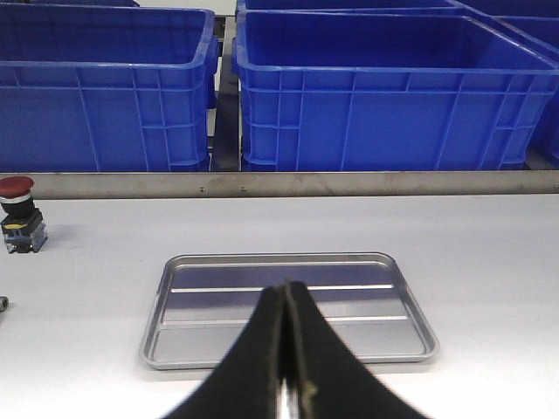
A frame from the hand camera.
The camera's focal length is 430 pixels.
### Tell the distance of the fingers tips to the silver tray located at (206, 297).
~30.2 centimetres

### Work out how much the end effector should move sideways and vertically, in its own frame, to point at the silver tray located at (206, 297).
left 7.1 centimetres and down 15.7 centimetres

